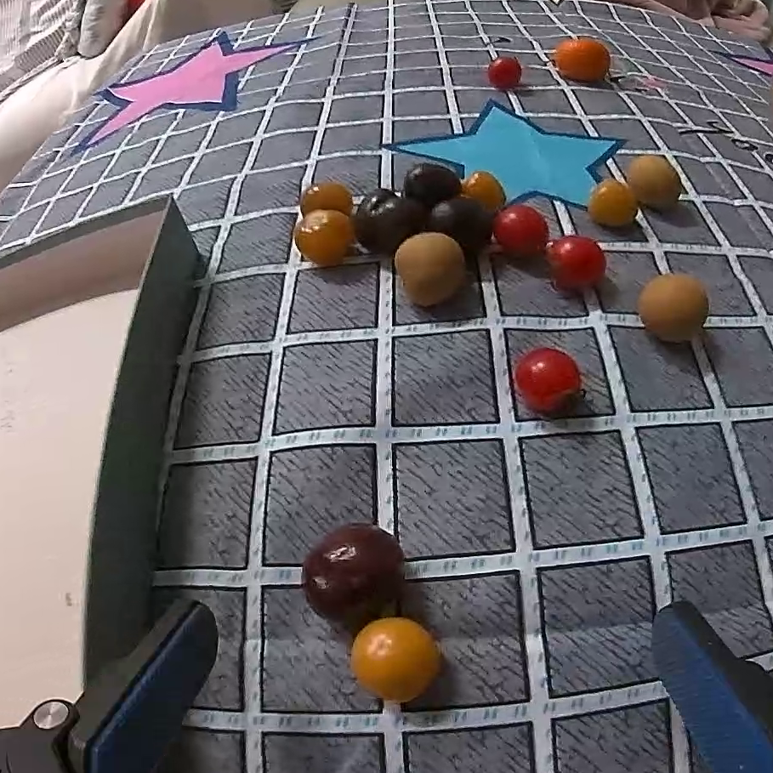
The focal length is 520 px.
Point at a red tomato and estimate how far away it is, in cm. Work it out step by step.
Position in the image: (547, 380)
Opposite edges: (541, 347), (555, 416)
Size in pixels = √((555 − 541)² + (416 − 347)²) = 70 px
Real size ≈ 2.2 cm
Depth = focal length × real size ÷ size in pixels = 520 × 2.2 ÷ 70 = 16.3 cm
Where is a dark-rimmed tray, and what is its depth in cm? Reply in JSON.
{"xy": [147, 349], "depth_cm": 15.3}
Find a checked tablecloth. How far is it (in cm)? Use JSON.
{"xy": [598, 519], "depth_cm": 14.8}
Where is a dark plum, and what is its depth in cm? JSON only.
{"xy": [353, 574], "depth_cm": 12.4}
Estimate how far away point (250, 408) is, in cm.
17.1
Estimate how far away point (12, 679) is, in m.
0.122
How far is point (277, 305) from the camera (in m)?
0.192
